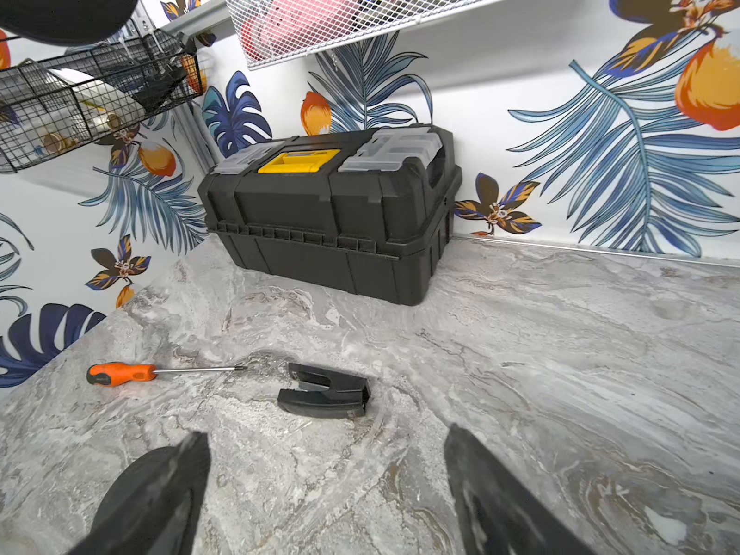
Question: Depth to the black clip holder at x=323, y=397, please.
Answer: 13.5 in

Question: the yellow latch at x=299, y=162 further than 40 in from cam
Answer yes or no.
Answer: No

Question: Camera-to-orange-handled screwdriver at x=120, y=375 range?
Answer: 16.6 in

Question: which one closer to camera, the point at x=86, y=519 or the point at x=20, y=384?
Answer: The point at x=86, y=519

